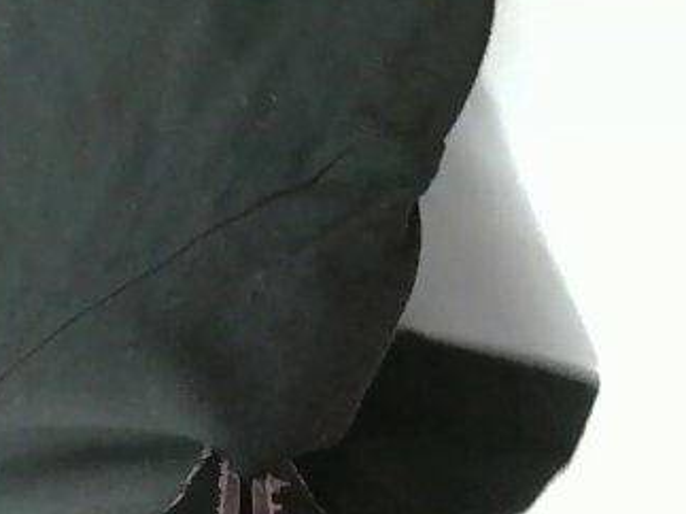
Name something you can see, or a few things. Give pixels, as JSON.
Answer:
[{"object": "pinched cloth", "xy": [266, 440]}]

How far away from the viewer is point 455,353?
0.253 m

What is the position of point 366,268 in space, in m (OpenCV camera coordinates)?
(0.005, 0.003, 0.208)

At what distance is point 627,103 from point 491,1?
39 mm

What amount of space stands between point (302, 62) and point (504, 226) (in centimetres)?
6.9

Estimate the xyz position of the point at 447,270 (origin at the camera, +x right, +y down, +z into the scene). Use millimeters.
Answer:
(29, 4, 239)

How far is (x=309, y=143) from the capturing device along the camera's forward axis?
210mm

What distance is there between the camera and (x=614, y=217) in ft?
0.702

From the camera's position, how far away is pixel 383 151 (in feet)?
0.679

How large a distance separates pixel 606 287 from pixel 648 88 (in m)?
0.053

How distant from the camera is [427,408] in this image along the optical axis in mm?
248

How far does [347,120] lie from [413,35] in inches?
0.97

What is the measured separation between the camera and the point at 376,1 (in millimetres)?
198

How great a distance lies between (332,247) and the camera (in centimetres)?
20.7

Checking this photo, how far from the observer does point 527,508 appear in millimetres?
263
